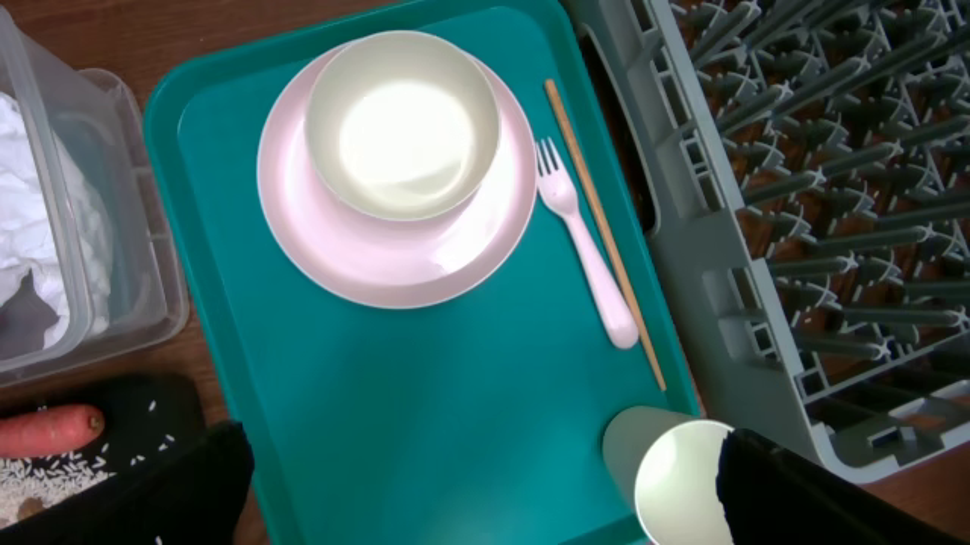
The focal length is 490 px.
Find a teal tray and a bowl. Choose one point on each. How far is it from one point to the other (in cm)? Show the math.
Teal tray: pixel (426, 414), depth ~ 34.3 cm
Bowl: pixel (402, 108), depth ~ 34.0 cm
Offset in the image plane ~ 21.3 cm
Depth offset = 34.3 - 34.0 = 0.3 cm
Distance = sqrt(offset in the image plane**2 + depth offset**2) = sqrt(21.3**2 + 0.3**2) = 21.3 cm
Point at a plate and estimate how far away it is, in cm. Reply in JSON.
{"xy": [388, 264], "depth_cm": 34.0}
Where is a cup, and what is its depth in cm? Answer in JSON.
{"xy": [661, 444], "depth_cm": 27.2}
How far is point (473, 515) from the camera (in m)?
0.34
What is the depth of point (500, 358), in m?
0.35
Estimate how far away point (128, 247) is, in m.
0.32
